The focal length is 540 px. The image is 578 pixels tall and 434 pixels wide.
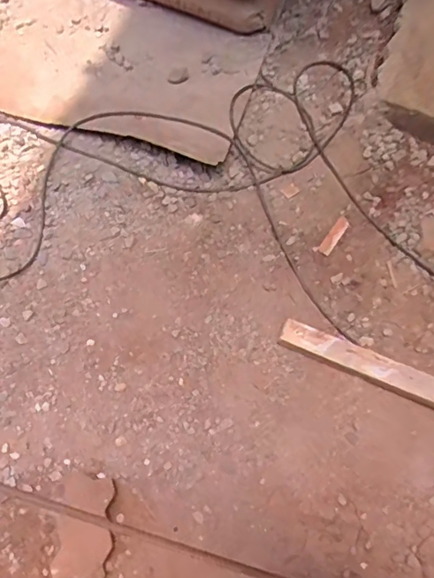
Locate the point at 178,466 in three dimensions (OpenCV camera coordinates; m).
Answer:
(-0.082, 0.380, 1.132)

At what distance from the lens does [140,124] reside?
1.349 metres

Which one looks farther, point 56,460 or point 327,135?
point 327,135

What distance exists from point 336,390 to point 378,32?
866 mm

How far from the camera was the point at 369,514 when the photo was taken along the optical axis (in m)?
1.115

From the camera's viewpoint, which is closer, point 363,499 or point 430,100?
point 363,499

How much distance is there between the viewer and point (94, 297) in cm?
123.9

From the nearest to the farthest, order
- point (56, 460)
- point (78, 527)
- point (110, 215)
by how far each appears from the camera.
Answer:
point (78, 527)
point (56, 460)
point (110, 215)

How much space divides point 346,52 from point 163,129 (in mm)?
494

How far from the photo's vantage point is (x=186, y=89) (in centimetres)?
142.9

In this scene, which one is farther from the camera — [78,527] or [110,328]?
[110,328]

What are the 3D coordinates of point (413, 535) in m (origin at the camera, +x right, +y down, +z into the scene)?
(0.396, 0.501, 1.102)

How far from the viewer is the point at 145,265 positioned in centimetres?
128.1

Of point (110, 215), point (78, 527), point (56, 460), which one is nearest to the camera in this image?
point (78, 527)

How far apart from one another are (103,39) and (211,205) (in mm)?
544

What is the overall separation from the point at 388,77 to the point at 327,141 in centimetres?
18.9

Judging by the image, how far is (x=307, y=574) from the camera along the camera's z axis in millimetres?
1084

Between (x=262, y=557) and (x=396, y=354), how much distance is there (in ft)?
1.720

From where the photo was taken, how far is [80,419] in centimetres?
115.2

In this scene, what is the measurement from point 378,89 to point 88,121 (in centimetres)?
69.0

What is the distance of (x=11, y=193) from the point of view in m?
1.297

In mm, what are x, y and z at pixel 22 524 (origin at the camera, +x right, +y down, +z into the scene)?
(-407, 493, 1070)

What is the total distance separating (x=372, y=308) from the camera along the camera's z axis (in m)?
1.256
